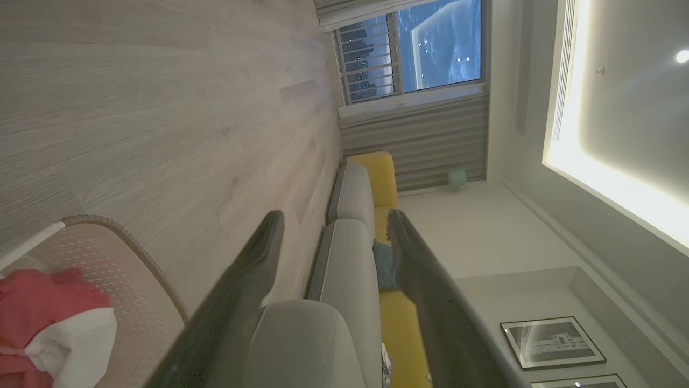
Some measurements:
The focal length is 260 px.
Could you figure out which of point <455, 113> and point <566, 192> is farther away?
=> point <455, 113>
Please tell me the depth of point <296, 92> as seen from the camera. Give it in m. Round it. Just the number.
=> 1.9
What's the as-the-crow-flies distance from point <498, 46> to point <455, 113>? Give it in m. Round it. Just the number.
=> 1.0
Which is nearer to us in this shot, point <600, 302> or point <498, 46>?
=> point <600, 302>
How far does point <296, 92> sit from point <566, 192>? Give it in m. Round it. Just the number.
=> 3.4
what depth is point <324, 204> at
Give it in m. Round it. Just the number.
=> 2.3
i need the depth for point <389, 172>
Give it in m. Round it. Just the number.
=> 3.2
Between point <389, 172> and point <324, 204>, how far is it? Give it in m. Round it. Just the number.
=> 1.2
